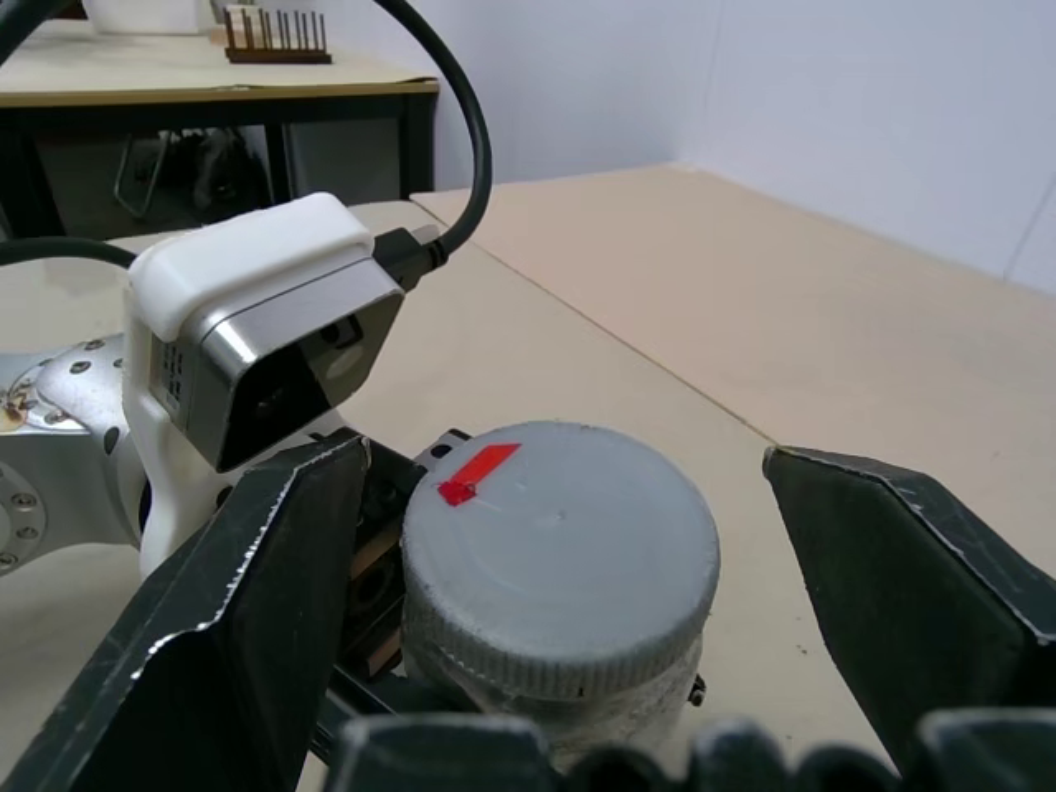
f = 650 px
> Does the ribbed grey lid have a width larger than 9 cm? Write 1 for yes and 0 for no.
0
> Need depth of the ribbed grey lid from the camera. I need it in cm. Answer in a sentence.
The distance between the lens and the ribbed grey lid is 8.8 cm.
